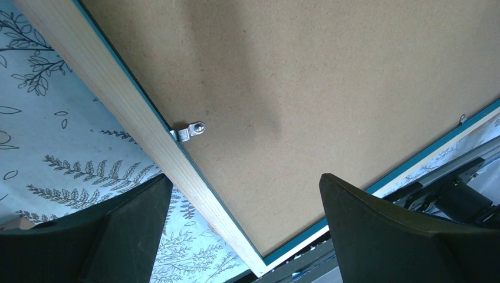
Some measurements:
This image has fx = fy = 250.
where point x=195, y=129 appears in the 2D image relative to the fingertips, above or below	above
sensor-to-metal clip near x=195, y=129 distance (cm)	14.3
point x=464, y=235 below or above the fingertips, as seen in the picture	below
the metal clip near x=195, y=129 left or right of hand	left
